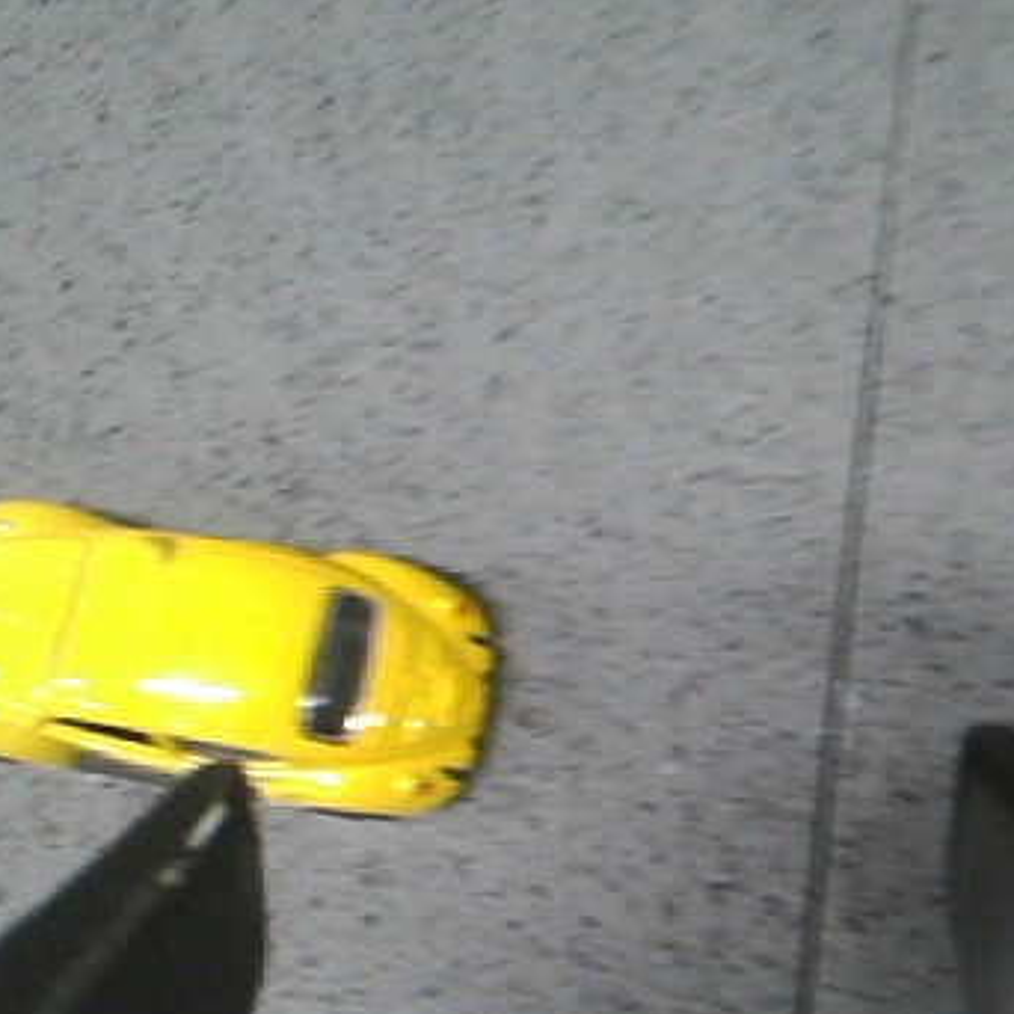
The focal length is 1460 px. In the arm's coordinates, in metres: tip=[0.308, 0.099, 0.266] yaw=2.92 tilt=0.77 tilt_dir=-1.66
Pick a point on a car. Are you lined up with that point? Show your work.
Car: pixel (203, 656)
Where the gripper would land if it went straight down: (745, 981)
Gap right in the image ≈ -0.087 m
Gap up in the image ≈ 0.052 m
Image right, in the arm's axes = (cos(yaw), sin(yaw)) = (cos(2.92), sin(2.92)) = (-0.976, 0.220)
Image up, in the arm's axes = (-sin(yaw), cos(yaw)) = (-0.220, -0.976)
Move = gap right * image right + gap up * image up = -0.087 * (-0.976, 0.220) + 0.052 * (-0.220, -0.976) = (0.073, -0.070) m
Target = tip + move = (0.308, 0.099) + (0.073, -0.070) = (0.381, 0.029) m
Length of the move = sqrt(0.073^2 + (-0.070)^2) = 0.101 m
Lined up (within 0.02 m)? 0.101 >= 0.02, so no
